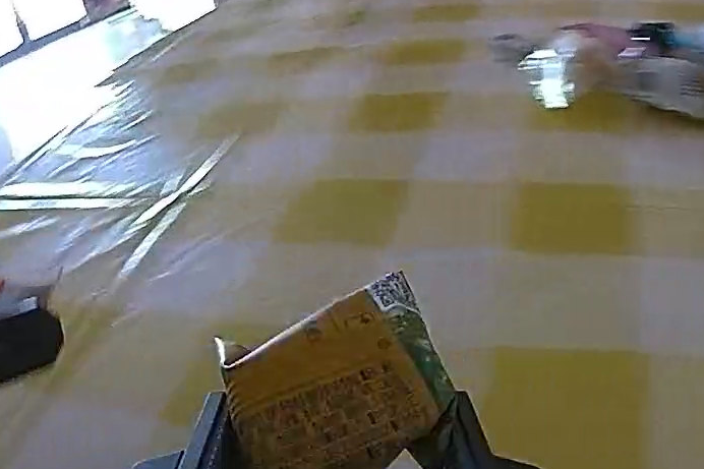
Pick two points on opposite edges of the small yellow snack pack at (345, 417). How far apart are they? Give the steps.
True span ≈ 4.1 cm
Endpoints: (237, 462), (448, 376)
Span in the image = sqrt((448 - 237)^2 + (462 - 376)^2) = 228 px
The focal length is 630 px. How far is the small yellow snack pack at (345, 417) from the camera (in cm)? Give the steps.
Depth = focal length * true span / span in the image = 630 * 4.1 / 228 = 11.3 cm
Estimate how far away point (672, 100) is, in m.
0.324
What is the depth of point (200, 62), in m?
0.578
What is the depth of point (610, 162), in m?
0.308
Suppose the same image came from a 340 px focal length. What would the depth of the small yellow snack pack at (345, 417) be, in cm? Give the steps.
Depth = focal length * true span / span in the image = 340 * 4.1 / 228 = 6.1 cm
